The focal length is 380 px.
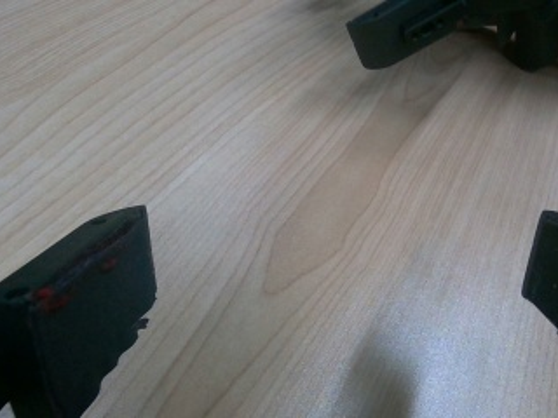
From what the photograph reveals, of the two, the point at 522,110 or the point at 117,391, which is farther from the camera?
the point at 522,110

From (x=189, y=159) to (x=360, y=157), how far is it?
0.240 feet

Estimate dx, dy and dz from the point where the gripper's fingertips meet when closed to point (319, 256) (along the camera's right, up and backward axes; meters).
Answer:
(-0.002, -0.010, -0.023)

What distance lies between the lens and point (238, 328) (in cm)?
11.8

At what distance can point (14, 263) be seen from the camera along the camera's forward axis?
0.403ft

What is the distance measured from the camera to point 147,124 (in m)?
0.164

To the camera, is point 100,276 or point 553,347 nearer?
point 100,276

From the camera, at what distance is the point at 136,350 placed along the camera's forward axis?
11.2 cm

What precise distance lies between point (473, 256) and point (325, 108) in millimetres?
95

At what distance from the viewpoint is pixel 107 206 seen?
0.139 metres

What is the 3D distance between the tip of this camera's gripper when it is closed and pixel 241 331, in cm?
4.2

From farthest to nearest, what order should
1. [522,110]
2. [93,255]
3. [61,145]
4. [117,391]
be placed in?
[522,110], [61,145], [117,391], [93,255]

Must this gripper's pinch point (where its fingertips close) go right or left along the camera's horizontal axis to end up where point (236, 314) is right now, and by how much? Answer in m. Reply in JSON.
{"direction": "left", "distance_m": 0.030}

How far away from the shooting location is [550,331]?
128 mm

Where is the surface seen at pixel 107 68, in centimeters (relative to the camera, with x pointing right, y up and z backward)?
(-7.9, 6.5, -18.1)

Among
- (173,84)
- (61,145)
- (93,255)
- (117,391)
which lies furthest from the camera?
(173,84)

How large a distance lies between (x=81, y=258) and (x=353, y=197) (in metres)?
0.109

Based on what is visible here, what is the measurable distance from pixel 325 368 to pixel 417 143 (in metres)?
0.114

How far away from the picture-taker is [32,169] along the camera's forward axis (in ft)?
0.473

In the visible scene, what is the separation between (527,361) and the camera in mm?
121

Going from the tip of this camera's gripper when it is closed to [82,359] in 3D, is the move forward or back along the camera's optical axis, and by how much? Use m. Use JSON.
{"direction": "back", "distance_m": 0.049}

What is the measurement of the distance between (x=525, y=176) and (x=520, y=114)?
0.163 ft

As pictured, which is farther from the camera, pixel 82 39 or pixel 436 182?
pixel 82 39

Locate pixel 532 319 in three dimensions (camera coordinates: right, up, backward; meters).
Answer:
(0.092, -0.040, -0.130)

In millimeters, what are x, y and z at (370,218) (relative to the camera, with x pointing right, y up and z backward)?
(37, -4, -148)

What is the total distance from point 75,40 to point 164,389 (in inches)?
6.70

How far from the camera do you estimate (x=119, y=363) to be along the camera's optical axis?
109mm
